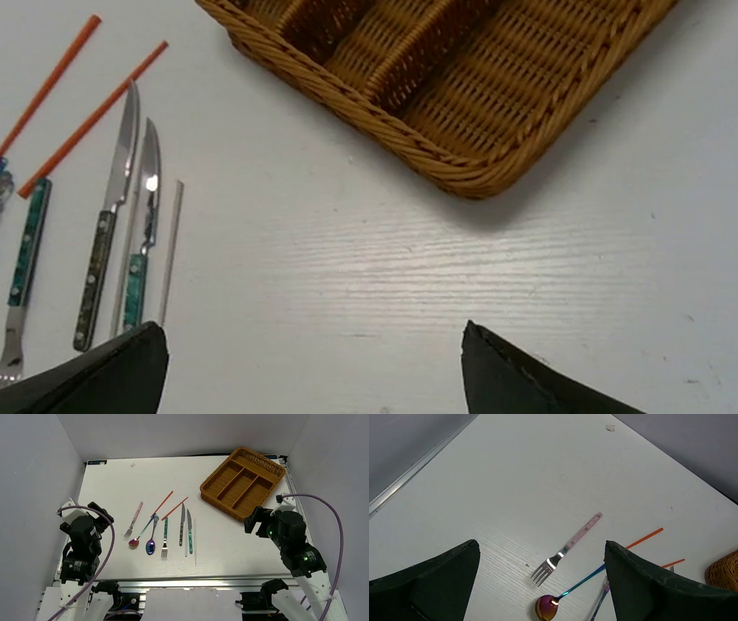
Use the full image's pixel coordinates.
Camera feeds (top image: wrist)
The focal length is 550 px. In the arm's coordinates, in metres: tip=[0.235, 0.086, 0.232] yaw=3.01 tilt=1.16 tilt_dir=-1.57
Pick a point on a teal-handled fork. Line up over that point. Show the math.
Teal-handled fork: at (20, 268)
Where the gripper would land: (427, 384)
Gap right in the picture ≈ -0.337 m
Gap up in the picture ≈ 0.098 m
Picture right, in the arm's axes = (cos(yaw), sin(yaw)) = (cos(3.01), sin(3.01)) = (-0.991, 0.131)
Picture up, in the arm's axes = (-sin(yaw), cos(yaw)) = (-0.131, -0.991)
Move = gap right * picture right + gap up * picture up = -0.337 * (-0.991, 0.131) + 0.098 * (-0.131, -0.991) = (0.321, -0.141) m
Goal = tip + move = (0.235, 0.086) + (0.321, -0.141) = (0.556, -0.055) m
Length of the move = sqrt(0.321^2 + (-0.141)^2) = 0.351 m
Lined up already (within 0.02 m)? 0.351 >= 0.02, so no
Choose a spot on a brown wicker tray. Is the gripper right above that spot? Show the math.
Brown wicker tray: at (308, 72)
Where the gripper would land: (427, 384)
Gap right in the picture ≈ -0.061 m
Gap up in the picture ≈ 0.197 m
Picture right, in the arm's axes = (cos(yaw), sin(yaw)) = (cos(3.01), sin(3.01)) = (-0.991, 0.131)
Picture up, in the arm's axes = (-sin(yaw), cos(yaw)) = (-0.131, -0.991)
Move = gap right * picture right + gap up * picture up = -0.061 * (-0.991, 0.131) + 0.197 * (-0.131, -0.991) = (0.035, -0.203) m
Goal = tip + move = (0.235, 0.086) + (0.035, -0.203) = (0.270, -0.117) m
Length of the move = sqrt(0.035^2 + (-0.203)^2) = 0.206 m
Lined up (within 0.02 m)? 0.206 >= 0.02, so no
